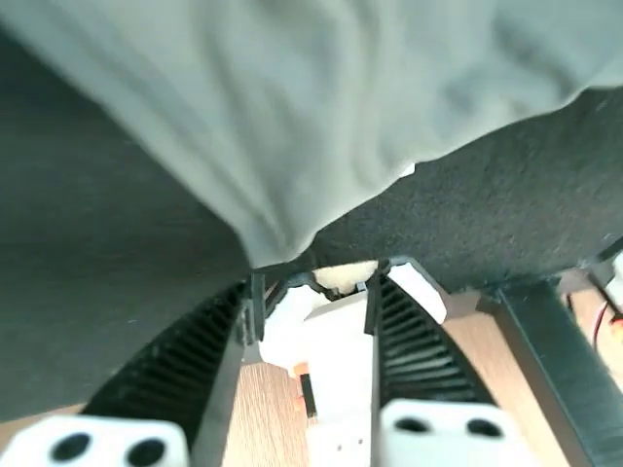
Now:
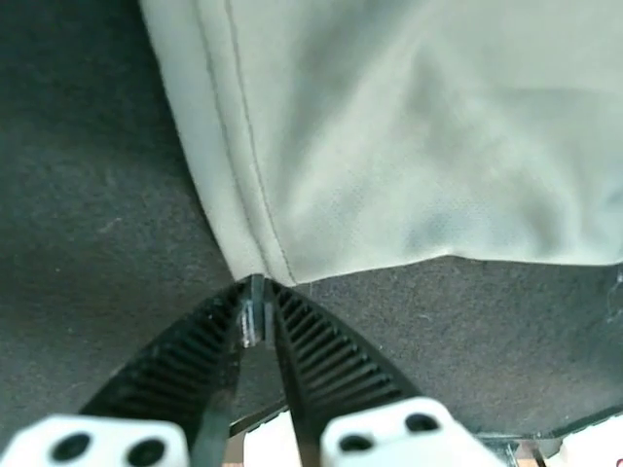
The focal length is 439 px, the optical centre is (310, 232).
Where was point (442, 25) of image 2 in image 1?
out of view
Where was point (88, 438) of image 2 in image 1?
on the gripper
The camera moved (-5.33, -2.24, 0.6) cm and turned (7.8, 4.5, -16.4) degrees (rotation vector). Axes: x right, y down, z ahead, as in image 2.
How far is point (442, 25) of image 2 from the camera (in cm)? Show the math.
Same point in image 1: out of view, so can't triangulate
Depth ≈ 12.5 cm
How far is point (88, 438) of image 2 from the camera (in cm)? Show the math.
Same point in image 1: it moves with the camera, so can't triangulate
Depth ≈ 7.1 cm
